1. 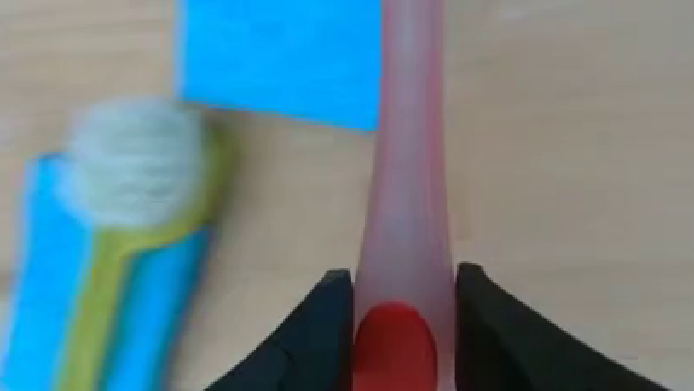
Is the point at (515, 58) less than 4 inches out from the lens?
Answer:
nope
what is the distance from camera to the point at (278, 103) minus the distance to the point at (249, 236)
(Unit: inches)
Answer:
approx. -1.3 inches
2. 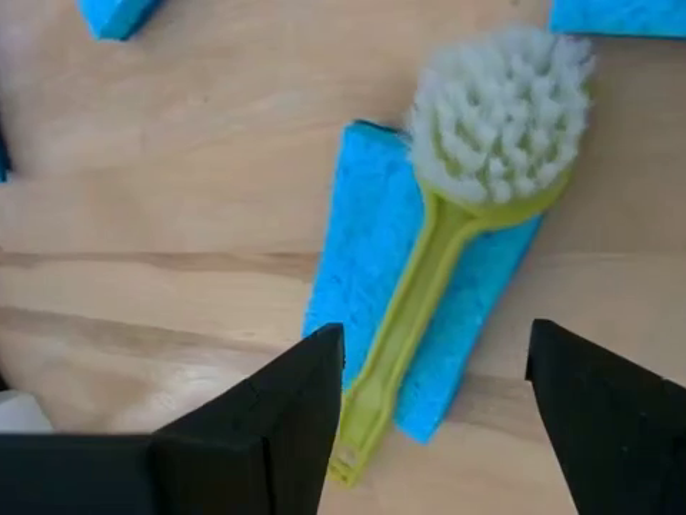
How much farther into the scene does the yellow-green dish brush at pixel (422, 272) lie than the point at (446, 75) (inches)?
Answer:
approx. 1.3 inches
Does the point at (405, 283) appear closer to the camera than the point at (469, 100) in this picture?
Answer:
nope
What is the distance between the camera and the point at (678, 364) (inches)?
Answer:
approx. 4.8 inches
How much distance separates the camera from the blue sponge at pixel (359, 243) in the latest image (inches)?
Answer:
approx. 5.9 inches
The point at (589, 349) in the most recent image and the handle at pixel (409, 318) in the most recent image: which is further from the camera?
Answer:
the handle at pixel (409, 318) in the most recent image
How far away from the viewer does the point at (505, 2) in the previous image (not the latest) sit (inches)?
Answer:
approx. 5.5 inches
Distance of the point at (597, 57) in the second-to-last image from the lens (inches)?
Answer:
approx. 5.4 inches
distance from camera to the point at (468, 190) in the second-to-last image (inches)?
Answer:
approx. 6.1 inches
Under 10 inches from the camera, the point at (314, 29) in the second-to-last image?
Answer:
yep
